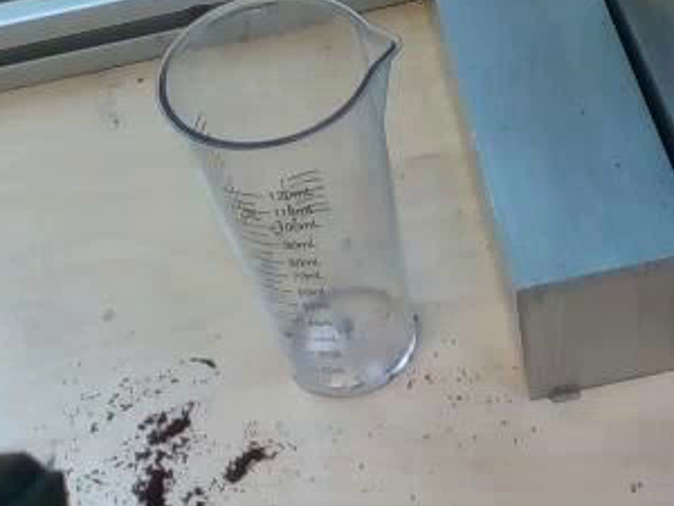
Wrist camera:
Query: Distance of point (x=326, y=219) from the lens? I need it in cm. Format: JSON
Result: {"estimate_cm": 33.6}
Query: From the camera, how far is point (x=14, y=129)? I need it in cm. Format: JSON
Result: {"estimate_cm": 50.4}
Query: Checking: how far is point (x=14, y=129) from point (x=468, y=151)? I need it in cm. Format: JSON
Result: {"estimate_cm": 17.6}
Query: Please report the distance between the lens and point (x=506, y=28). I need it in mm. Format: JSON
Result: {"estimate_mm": 413}
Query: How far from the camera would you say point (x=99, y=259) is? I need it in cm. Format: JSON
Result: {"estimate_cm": 45.5}
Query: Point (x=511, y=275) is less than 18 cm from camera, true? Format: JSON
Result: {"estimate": false}
